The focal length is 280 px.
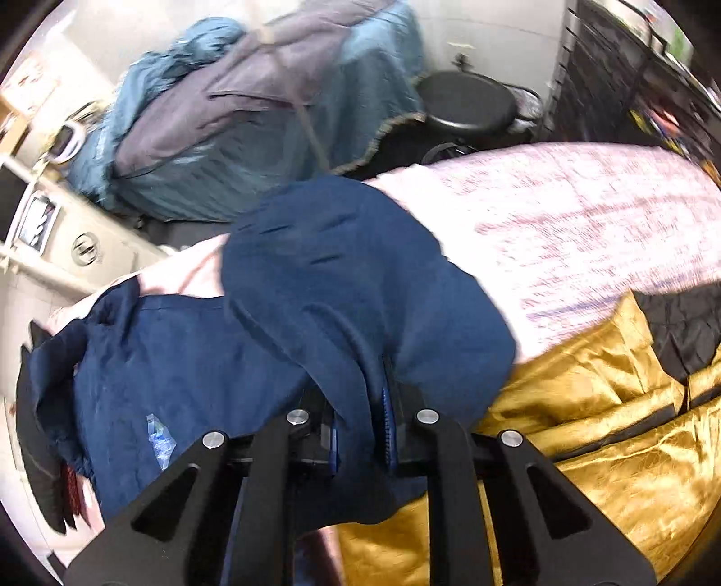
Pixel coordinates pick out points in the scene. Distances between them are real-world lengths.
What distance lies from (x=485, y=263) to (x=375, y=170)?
0.66m

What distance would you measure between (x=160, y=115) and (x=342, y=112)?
79.0cm

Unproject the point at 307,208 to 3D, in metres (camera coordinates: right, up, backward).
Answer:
(-0.040, 0.069, -0.209)

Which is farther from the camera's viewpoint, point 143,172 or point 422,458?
point 143,172

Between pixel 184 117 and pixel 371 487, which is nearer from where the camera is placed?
pixel 371 487

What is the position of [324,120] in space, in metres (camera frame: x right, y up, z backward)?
(-0.071, 0.377, -0.510)

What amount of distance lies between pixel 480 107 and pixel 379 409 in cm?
81.4

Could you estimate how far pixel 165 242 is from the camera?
141.5 cm

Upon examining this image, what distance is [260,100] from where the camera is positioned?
41.9 centimetres

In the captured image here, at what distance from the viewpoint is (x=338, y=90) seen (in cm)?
45.5

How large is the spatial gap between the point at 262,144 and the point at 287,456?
2.231 ft

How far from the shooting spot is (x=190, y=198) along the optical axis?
0.98 metres

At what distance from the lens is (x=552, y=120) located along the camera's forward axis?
0.68 m

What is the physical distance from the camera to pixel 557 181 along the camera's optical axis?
0.20 metres

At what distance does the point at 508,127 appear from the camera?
22.41 inches

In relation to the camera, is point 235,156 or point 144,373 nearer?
point 144,373

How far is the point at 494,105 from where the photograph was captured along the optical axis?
57.3cm

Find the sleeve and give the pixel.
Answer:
[361,289]
